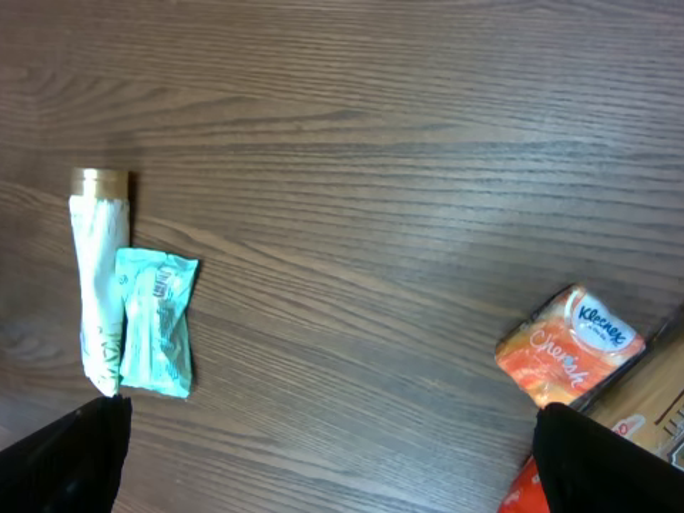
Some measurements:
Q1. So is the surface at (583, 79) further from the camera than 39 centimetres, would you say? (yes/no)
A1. no

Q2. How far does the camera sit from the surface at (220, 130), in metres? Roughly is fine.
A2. 0.40 metres

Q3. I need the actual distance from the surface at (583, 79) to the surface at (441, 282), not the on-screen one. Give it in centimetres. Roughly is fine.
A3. 16 centimetres

